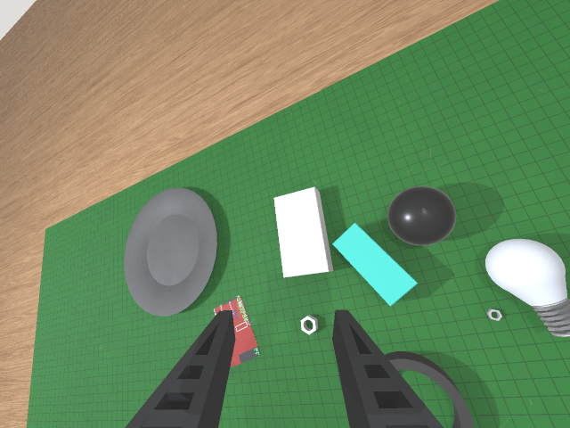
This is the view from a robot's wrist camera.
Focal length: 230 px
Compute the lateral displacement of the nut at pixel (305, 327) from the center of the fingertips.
right: 1.1 inches
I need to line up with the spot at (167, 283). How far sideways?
left: 8.1 inches
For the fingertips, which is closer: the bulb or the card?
the bulb
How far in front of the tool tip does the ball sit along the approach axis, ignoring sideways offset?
5.7 inches
